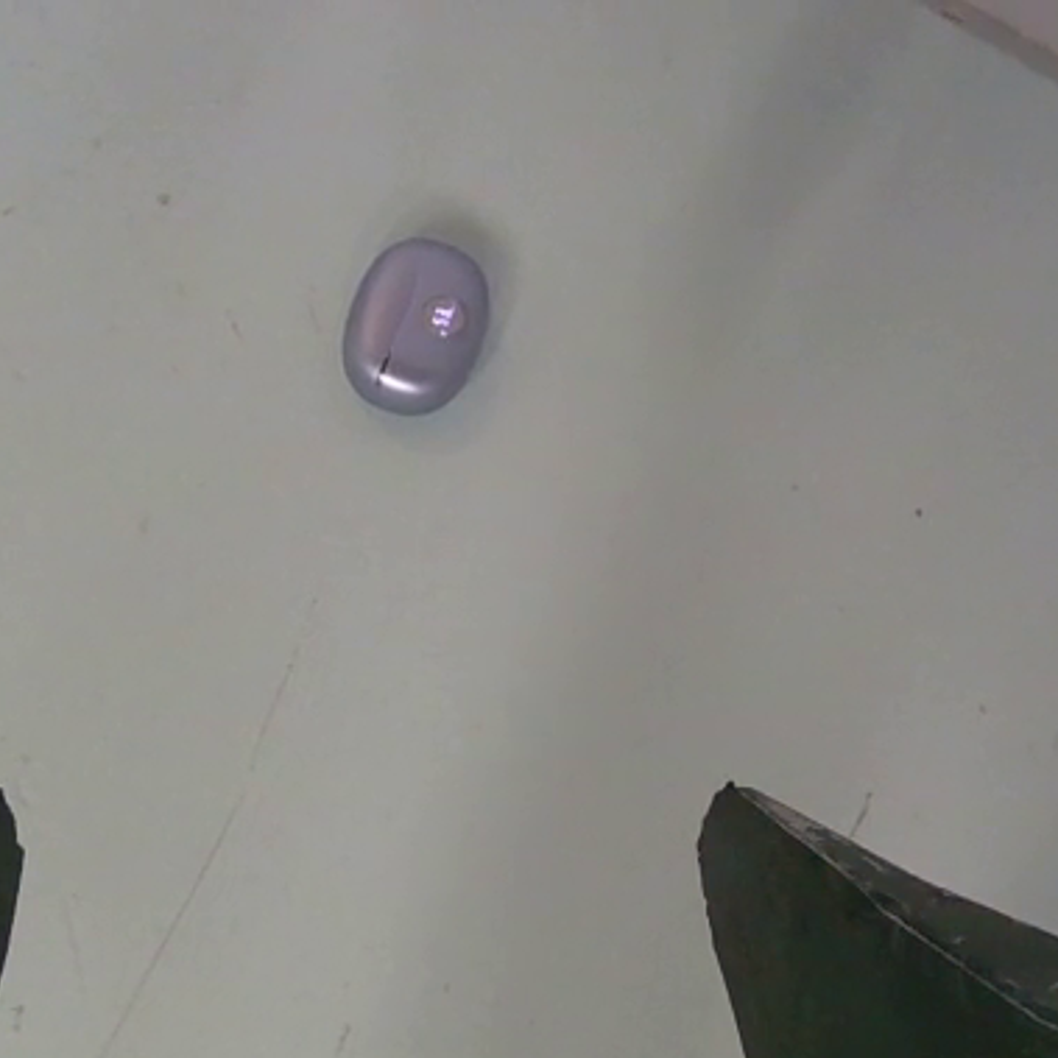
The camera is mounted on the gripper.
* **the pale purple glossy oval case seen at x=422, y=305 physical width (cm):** 5
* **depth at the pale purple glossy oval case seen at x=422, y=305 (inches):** 16
